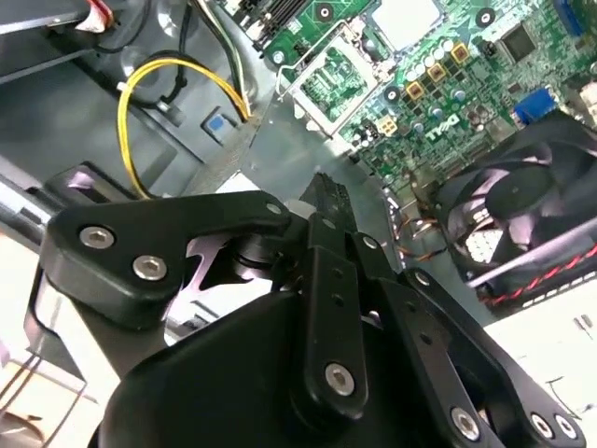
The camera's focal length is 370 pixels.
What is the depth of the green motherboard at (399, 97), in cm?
26.7
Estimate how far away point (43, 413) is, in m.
0.90
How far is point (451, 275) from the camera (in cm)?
23.7
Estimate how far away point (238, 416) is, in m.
0.06
